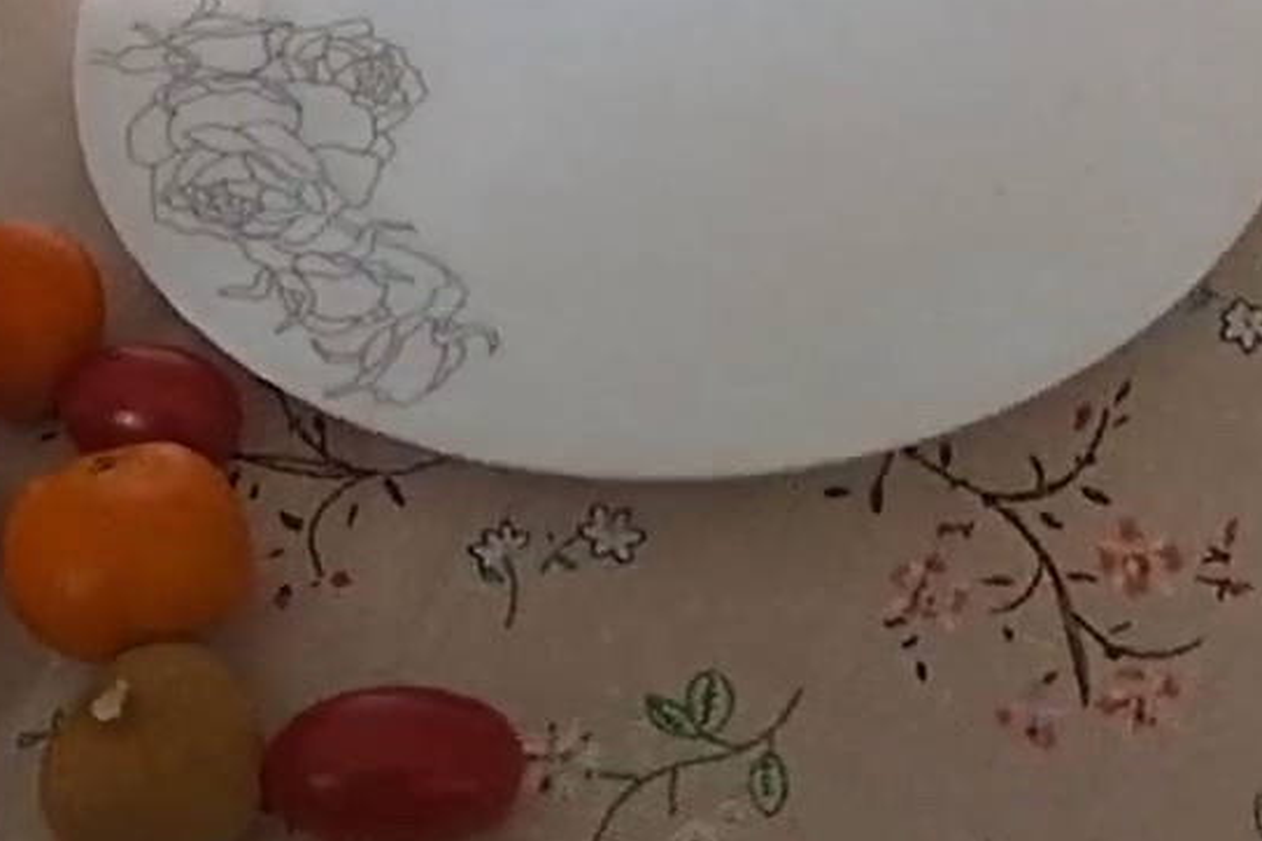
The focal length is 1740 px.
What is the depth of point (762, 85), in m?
0.267
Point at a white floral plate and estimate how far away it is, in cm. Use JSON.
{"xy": [702, 29], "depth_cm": 27.5}
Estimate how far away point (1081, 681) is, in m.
0.215
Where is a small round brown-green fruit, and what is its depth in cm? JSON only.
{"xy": [157, 755], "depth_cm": 20.3}
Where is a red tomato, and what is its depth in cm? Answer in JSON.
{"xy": [378, 765], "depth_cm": 20.8}
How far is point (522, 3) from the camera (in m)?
0.284
